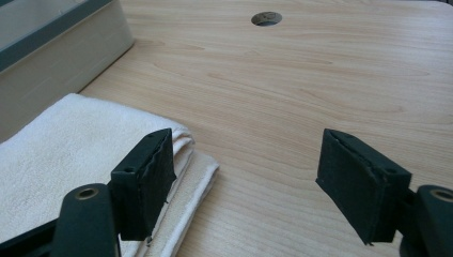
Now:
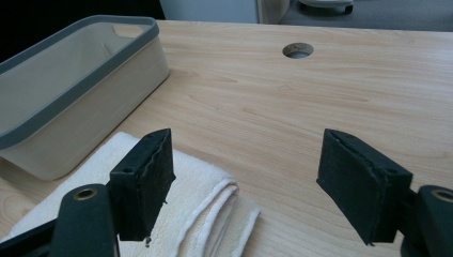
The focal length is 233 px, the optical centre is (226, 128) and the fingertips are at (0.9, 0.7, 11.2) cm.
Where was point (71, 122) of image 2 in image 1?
[15, 85]
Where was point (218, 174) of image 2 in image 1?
[177, 133]
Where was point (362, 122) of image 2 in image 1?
[326, 82]
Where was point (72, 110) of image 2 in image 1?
[16, 71]
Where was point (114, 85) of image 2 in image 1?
[68, 48]
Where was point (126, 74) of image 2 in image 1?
[82, 37]
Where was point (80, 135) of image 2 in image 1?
[29, 101]
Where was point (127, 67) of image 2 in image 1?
[83, 30]
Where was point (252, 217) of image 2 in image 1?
[209, 171]
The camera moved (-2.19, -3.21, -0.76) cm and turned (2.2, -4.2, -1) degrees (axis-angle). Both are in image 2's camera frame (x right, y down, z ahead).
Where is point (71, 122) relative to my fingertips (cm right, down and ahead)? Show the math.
Same point in image 1: (15, 85)
Lens distortion: small
With the camera's turn undone = (15, 85) rotated by (-2.2, 4.2, 1) degrees = (46, 93)
Disparity in y = 93 - 122 = -29 px
Pixels from centre = 93 - 128 = -35 px
Depth = (focal length * move down - pixels from centre * move ahead) / disparity = (233 * (-3.21) - (-35) * (-0.76)) / (-29) = (-747.93 - 26.6) / (-29) = -774.53 / (-29) = 26.7 cm
Right of the camera ~ -17.9 cm
Down from the camera ~ -0.6 cm
Offset = (right, down, depth) - fingertips = (-17.9, -0.6, 26.7) - (0.9, 0.7, 11.2) = (-18.8, -1.3, 15.5) cm
Between the fingers? no
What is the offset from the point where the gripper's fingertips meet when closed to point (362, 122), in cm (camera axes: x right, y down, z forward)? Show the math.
Same point in image 1: (326, 82)
Lens distortion: small
With the camera's turn undone = (326, 82) rotated by (-2.2, 4.2, 1) degrees = (347, 92)
Disparity in y = 92 - 122 = -30 px
Pixels from centre = 92 - 128 = -36 px
Depth = (focal length * move down - pixels from centre * move ahead) / disparity = (233 * (-3.21) - (-36) * (-0.76)) / (-30) = (-747.93 - 27.36) / (-30) = -775.29 / (-30) = 25.8 cm
Right of the camera ~ 15.3 cm
Down from the camera ~ -0.6 cm
Offset = (right, down, depth) - fingertips = (15.3, -0.6, 25.8) - (0.9, 0.7, 11.2) = (14.4, -1.3, 14.6) cm
Between the fingers? no
